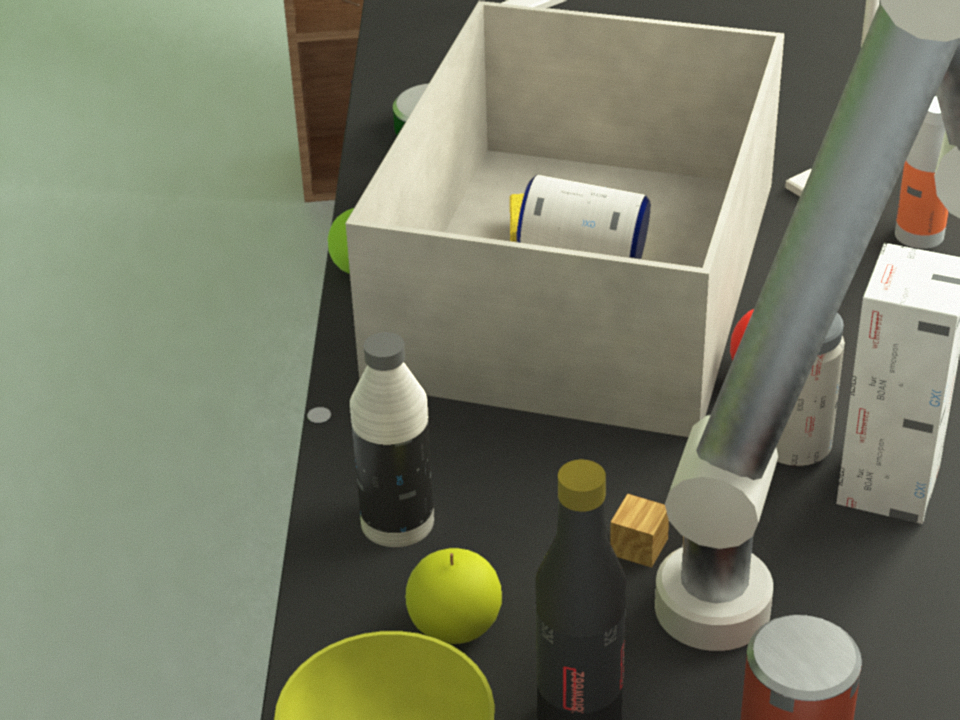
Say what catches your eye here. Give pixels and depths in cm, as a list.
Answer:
- bottle (919, 187): 168.5 cm

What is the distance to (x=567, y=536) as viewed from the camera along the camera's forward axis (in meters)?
1.16

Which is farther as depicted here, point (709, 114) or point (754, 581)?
point (709, 114)

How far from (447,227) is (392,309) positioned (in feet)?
0.87

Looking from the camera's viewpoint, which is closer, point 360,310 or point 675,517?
point 675,517

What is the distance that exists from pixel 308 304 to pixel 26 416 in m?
0.50

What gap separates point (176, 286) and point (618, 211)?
156.1cm

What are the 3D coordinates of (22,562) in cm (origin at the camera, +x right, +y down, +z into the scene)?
(-64.0, 28.3, 253.2)

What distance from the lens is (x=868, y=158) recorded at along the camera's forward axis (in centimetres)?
105.9

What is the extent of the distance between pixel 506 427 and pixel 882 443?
1.050ft

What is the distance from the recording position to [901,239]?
1.73m

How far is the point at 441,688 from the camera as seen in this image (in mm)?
1280

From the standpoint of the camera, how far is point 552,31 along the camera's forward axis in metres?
1.77

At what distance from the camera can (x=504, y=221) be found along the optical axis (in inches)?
69.85

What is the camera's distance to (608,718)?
125.0 cm

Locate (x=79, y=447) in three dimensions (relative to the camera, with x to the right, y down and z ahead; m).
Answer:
(-0.602, 0.132, 2.722)

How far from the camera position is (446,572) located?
1.31m

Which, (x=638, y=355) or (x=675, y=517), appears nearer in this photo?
(x=675, y=517)
